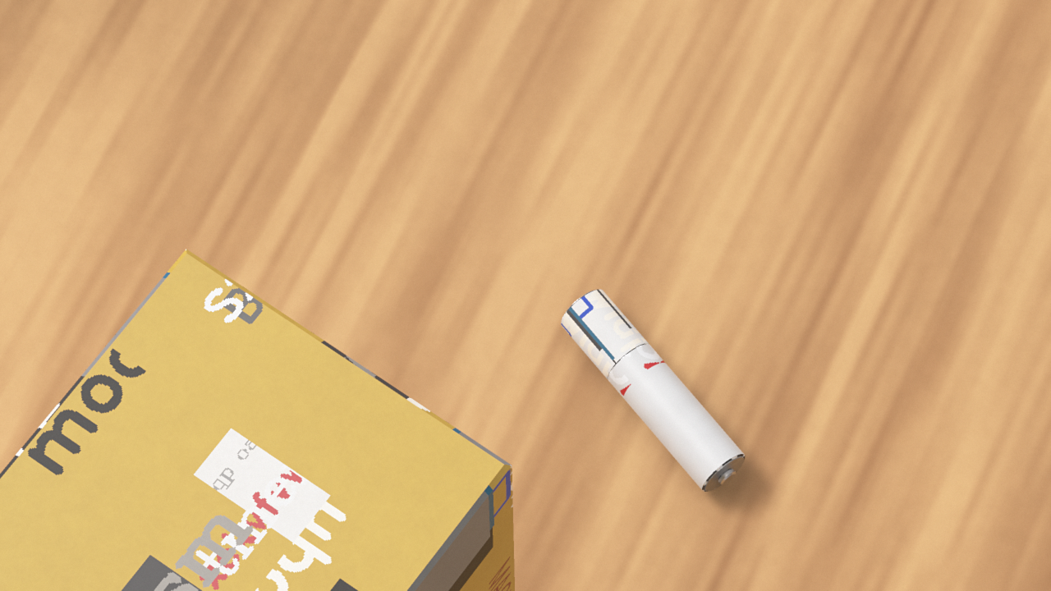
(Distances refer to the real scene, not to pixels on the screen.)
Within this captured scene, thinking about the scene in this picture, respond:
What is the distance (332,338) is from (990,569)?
134 millimetres

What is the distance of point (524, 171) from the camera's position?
0.768 metres

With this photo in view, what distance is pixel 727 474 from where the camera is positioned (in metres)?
0.733

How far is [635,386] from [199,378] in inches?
7.11

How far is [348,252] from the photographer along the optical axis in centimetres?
76.1

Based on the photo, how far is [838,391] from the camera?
0.748m

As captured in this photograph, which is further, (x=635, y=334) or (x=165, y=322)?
(x=635, y=334)

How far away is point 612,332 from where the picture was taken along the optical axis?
0.742 m

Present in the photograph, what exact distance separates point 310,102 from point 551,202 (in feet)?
0.173

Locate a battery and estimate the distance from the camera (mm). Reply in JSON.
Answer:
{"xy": [653, 390], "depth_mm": 737}

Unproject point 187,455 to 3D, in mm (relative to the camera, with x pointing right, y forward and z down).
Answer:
(-49, 566, 23)

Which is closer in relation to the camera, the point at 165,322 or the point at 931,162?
the point at 165,322

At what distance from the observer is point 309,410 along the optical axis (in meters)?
0.569

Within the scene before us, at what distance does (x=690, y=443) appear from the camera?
2.404ft

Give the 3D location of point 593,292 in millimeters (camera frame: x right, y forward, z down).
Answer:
(13, 746, -1)

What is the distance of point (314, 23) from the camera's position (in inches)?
30.76

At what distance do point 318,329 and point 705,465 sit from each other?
8.1cm

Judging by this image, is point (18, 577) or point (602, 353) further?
point (602, 353)
